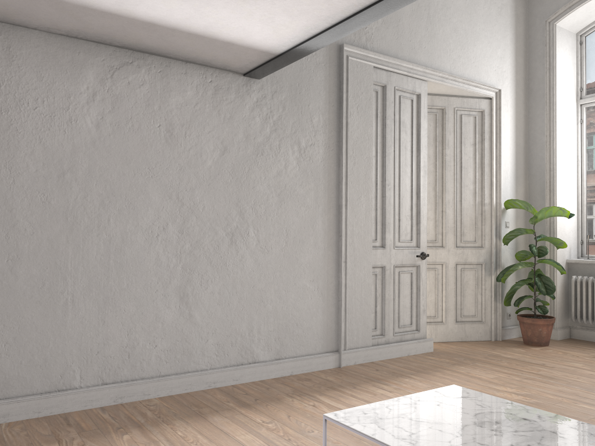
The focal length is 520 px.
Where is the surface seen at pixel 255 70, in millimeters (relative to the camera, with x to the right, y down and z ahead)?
(-322, -1217, 3994)

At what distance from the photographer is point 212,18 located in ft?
10.2

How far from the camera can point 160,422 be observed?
318 centimetres

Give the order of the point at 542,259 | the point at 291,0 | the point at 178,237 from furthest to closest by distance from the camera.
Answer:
the point at 542,259, the point at 178,237, the point at 291,0

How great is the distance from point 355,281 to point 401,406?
2.49 metres

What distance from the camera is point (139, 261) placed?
3.65m

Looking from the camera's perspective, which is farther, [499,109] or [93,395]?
[499,109]

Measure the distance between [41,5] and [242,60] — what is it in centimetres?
136

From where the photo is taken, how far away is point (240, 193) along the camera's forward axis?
13.5 ft

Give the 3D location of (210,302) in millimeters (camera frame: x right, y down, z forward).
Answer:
(-666, 574, 3950)

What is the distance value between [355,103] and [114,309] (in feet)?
9.16

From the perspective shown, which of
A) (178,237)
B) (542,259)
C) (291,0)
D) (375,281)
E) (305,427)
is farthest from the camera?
(542,259)

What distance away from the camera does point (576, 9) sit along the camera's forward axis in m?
5.93

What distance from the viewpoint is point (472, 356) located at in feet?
16.8

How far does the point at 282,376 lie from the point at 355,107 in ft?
8.23

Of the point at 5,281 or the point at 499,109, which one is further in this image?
the point at 499,109

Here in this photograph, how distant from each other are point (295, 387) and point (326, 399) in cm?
37

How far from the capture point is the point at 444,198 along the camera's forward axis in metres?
5.86

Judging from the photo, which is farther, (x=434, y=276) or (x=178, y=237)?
(x=434, y=276)

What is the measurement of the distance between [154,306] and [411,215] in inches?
109

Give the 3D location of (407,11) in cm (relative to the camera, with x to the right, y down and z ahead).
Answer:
(111, -218, 522)

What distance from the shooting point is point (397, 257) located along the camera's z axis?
511cm

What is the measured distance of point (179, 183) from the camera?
3.82m
